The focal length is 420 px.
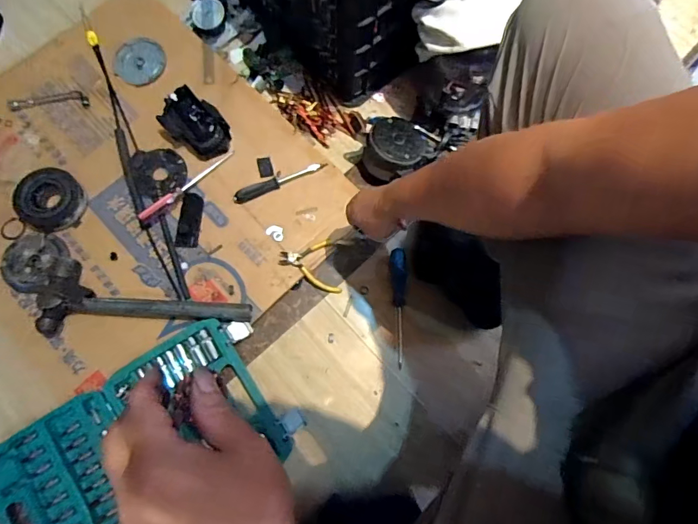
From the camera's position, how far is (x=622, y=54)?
37.5 cm

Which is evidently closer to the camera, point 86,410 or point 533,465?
point 533,465

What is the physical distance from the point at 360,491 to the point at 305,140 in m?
0.60

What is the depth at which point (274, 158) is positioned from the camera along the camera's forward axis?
2.549ft

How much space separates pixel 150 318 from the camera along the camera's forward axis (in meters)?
0.71

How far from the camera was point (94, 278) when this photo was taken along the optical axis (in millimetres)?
729

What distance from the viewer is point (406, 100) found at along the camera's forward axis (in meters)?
0.84

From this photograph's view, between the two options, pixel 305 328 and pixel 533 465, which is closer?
pixel 533 465

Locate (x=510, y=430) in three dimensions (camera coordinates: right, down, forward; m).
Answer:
(0.131, 0.136, 0.343)

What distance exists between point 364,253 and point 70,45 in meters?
0.72

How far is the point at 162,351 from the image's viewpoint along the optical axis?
66.6 cm

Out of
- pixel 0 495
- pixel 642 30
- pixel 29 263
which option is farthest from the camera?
pixel 29 263

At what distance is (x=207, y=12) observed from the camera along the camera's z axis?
0.83 m

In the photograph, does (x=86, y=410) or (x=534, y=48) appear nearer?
(x=534, y=48)

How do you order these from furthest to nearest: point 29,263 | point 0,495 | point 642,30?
point 29,263, point 0,495, point 642,30

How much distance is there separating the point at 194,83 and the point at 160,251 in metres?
0.34

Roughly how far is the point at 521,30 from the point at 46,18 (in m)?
0.97

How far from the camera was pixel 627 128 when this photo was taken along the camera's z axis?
0.828 feet

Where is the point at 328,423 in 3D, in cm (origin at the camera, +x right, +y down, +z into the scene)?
(-3.2, 25.6, 67.5)

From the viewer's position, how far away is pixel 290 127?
79.9 centimetres

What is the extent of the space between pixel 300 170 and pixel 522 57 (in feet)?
1.50

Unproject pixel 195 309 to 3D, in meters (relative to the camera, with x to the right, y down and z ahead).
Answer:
(-0.245, 0.076, 0.676)

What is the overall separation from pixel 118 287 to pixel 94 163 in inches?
9.71
